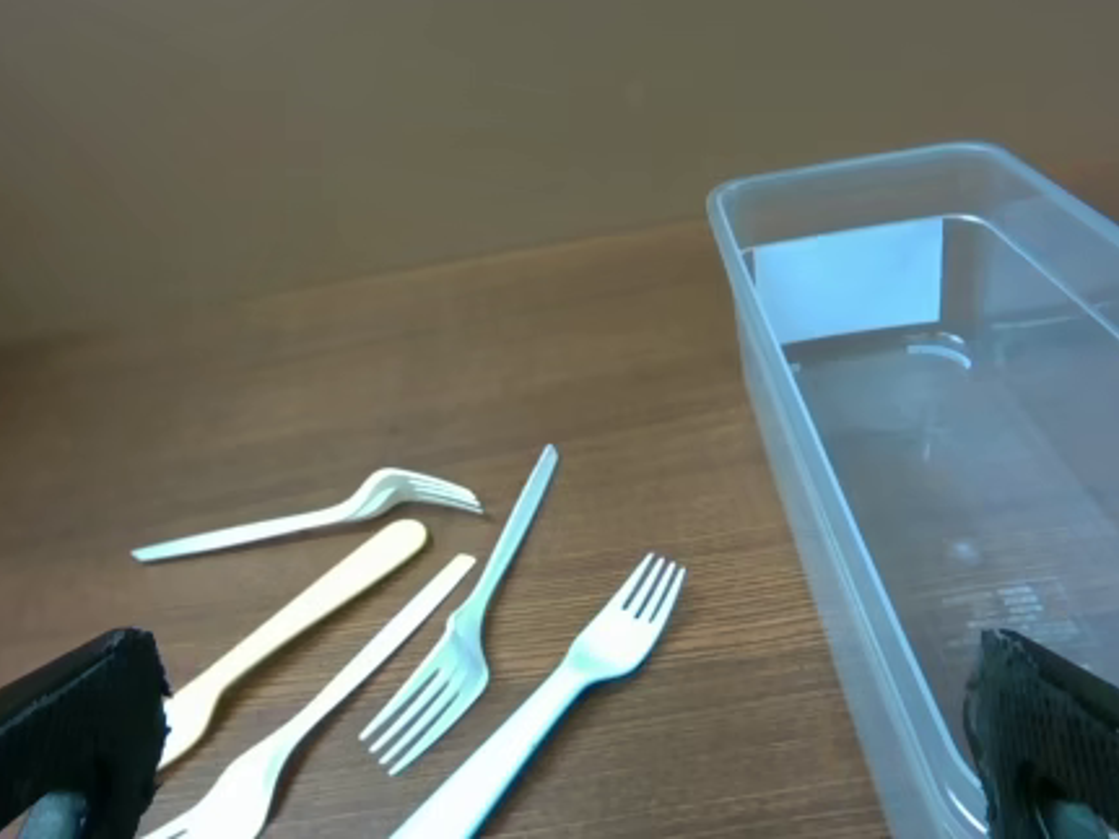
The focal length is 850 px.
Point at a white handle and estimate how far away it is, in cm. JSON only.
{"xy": [388, 551], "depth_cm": 36.4}
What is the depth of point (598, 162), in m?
0.584
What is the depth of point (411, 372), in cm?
49.7
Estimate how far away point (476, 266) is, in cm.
60.7
